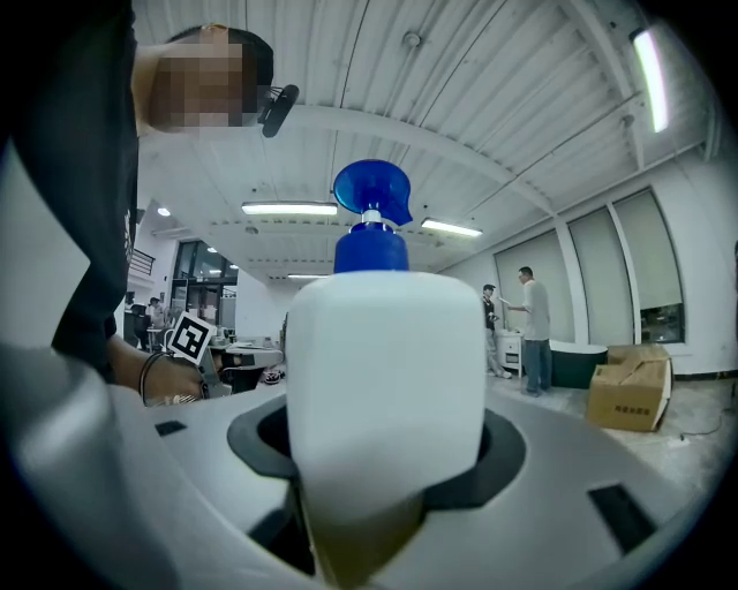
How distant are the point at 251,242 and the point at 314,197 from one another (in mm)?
2019

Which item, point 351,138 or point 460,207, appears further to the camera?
point 460,207

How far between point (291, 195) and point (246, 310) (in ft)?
17.94

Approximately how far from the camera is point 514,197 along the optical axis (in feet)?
6.51

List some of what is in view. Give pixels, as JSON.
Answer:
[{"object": "bottle", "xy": [386, 370]}]

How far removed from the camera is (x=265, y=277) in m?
5.66

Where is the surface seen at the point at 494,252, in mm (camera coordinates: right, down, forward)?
(2780, -986, 3424)

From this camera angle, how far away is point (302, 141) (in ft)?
4.15

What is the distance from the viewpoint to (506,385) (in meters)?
2.14

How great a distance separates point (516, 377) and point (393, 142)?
3.79 m

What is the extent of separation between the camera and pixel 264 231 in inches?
101.64

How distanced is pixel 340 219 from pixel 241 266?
3.21 metres

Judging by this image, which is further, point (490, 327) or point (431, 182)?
point (490, 327)

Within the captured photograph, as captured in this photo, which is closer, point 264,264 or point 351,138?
point 351,138

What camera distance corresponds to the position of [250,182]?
1.64 metres

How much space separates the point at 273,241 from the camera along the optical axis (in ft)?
10.64

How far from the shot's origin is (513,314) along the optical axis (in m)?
2.99

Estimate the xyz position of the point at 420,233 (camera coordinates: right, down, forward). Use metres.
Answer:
(0.960, -1.246, 3.263)
